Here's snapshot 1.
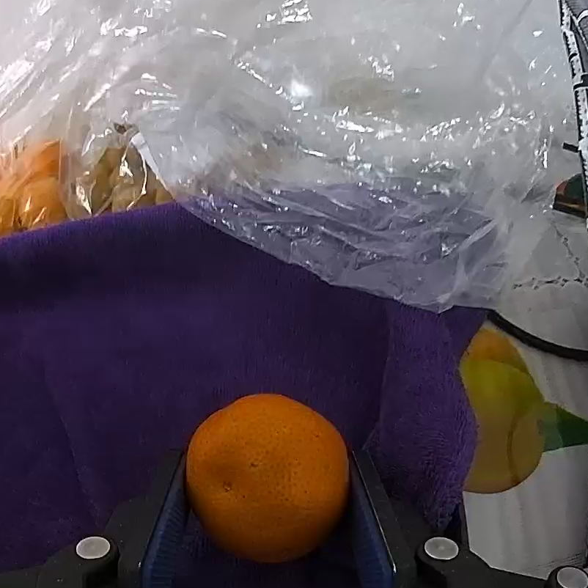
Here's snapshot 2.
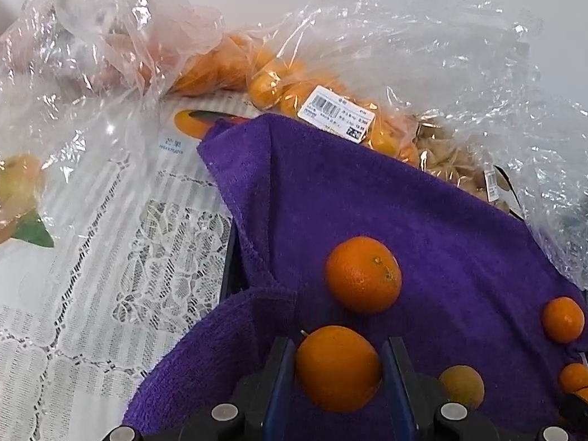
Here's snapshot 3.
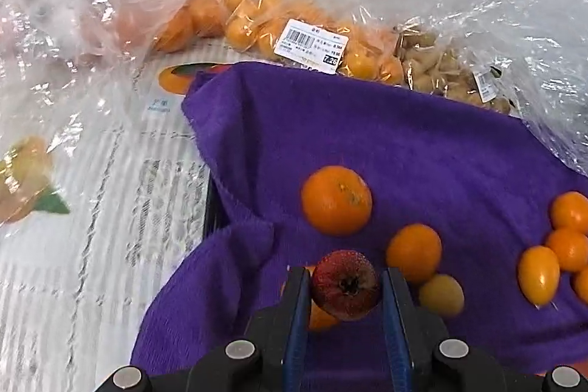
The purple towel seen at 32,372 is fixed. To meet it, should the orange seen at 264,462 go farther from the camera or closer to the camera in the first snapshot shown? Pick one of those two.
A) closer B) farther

B

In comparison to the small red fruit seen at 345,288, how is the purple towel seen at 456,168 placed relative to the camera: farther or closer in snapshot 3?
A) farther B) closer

A

